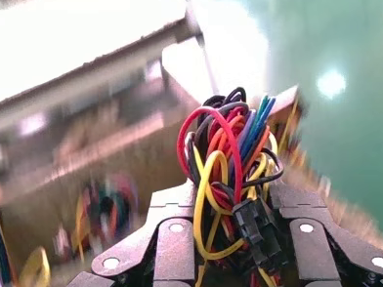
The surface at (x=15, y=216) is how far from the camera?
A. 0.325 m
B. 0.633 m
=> A.
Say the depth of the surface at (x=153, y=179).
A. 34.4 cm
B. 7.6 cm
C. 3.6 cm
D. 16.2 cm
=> A.
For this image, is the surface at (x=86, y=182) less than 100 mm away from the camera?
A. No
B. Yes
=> A.
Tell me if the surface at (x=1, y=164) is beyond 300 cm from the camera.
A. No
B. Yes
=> A.
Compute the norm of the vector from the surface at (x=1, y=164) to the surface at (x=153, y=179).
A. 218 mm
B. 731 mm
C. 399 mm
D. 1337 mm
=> D.
